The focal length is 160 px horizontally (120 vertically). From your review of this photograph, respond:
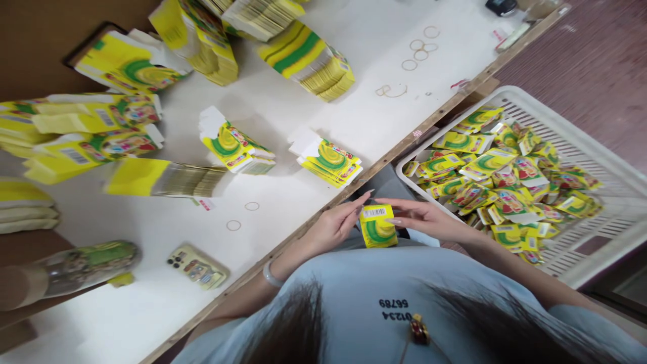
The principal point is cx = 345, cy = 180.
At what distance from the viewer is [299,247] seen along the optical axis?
10.06 inches

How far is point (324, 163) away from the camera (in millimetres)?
348

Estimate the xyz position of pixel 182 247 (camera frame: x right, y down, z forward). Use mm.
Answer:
(-405, 222, 400)

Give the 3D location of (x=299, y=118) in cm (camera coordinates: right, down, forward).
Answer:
(-10.6, -19.0, 37.4)

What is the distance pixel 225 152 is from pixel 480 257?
498 millimetres

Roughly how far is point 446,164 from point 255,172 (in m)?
0.475

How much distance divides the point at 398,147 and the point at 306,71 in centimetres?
27.2

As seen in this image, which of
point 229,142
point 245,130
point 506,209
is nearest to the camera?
point 229,142

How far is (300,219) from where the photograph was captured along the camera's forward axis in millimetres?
386

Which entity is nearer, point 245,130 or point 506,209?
point 245,130

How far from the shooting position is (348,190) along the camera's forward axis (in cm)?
34.8

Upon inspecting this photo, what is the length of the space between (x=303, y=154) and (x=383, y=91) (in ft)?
0.870

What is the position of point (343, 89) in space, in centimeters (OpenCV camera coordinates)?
(-0.5, -26.6, 35.6)

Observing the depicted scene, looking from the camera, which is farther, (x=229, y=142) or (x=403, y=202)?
(x=229, y=142)

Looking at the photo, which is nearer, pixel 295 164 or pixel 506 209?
pixel 295 164

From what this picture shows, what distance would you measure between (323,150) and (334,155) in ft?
0.093

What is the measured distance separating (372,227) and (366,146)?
0.237 m

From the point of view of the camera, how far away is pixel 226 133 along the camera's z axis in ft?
1.040

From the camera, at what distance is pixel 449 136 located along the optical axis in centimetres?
44.1

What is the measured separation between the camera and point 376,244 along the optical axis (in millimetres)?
259

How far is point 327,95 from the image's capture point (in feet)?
1.137

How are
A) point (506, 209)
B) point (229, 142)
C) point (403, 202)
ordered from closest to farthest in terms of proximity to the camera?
point (403, 202) < point (229, 142) < point (506, 209)

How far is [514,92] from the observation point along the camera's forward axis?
391 millimetres
